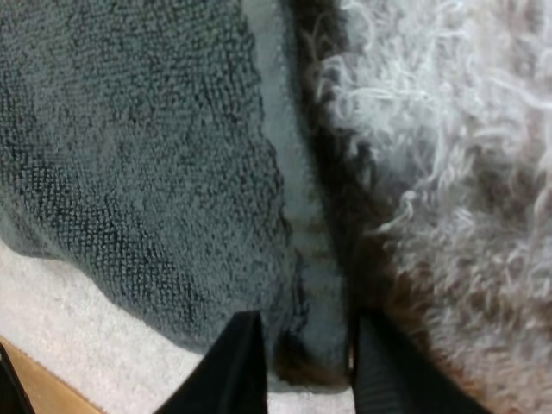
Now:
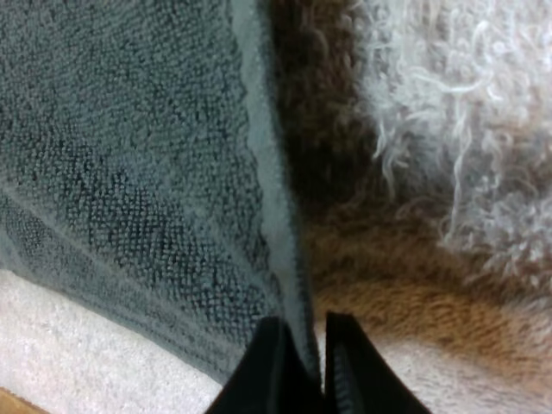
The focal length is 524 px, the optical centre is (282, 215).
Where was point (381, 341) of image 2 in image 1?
hidden
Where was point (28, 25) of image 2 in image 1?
out of view
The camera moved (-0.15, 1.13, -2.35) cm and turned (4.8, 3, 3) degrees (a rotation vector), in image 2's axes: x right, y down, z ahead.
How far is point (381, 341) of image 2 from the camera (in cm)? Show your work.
In image 1: hidden, so can't triangulate
Depth ~ 13.4 cm
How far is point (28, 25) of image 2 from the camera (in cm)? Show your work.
In image 1: out of view, so can't triangulate
Depth ~ 15.2 cm
